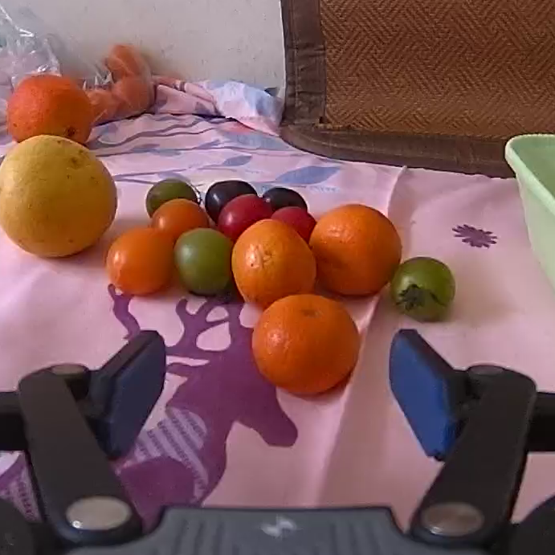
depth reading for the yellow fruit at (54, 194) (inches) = 10.7
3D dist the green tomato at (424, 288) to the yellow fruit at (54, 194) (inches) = 6.9
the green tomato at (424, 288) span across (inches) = 1.0
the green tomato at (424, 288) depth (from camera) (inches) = 9.3
